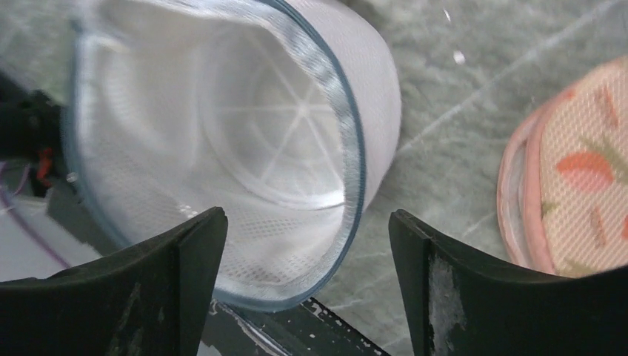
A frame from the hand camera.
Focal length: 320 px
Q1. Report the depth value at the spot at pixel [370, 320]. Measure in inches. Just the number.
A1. 10.5

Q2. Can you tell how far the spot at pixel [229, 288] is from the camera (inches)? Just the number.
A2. 6.7

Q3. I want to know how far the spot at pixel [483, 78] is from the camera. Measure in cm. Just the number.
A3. 21.8

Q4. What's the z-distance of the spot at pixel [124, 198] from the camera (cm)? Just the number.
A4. 19.0

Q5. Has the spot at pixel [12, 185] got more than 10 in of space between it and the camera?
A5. Yes.

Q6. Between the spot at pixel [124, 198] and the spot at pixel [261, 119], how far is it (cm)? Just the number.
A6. 11.5

